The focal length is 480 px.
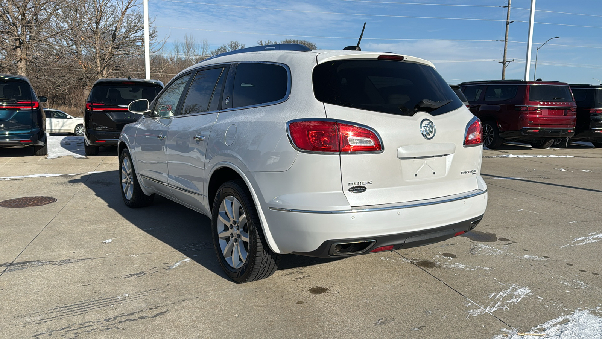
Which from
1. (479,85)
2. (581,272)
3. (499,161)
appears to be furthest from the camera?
(479,85)

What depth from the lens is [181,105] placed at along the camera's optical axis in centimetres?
470

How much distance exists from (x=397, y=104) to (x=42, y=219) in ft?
14.3

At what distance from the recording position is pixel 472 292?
3453 millimetres

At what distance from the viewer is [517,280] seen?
12.1ft

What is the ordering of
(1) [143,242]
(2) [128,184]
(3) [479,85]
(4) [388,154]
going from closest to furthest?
(4) [388,154], (1) [143,242], (2) [128,184], (3) [479,85]

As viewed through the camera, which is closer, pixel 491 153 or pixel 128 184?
pixel 128 184

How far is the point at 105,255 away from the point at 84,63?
27532 mm

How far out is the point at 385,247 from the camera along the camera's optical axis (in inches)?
124

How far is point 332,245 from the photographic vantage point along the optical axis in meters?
3.00

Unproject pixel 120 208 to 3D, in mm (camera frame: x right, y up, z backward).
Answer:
(-2327, -496, -6121)

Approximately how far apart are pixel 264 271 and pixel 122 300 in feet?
3.30

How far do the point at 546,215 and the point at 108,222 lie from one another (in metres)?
5.22

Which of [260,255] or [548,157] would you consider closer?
[260,255]

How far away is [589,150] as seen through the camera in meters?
14.3

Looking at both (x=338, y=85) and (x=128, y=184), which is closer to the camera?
(x=338, y=85)

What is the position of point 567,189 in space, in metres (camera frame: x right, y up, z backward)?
(4.27, -0.32, -7.62)

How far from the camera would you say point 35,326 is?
293cm

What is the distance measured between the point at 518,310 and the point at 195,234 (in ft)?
10.1

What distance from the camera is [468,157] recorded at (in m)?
3.55

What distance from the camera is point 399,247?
126 inches

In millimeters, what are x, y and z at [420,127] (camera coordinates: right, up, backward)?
(812, 283, -3232)

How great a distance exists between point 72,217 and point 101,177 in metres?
2.95
